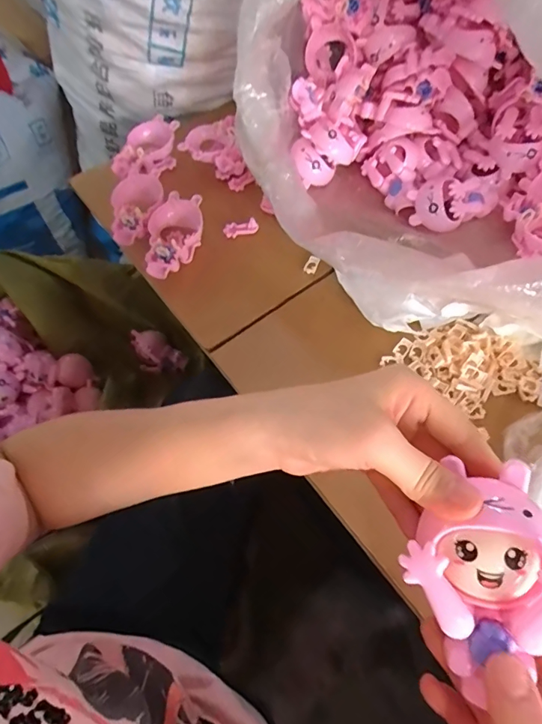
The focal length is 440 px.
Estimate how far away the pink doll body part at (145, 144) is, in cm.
58.0
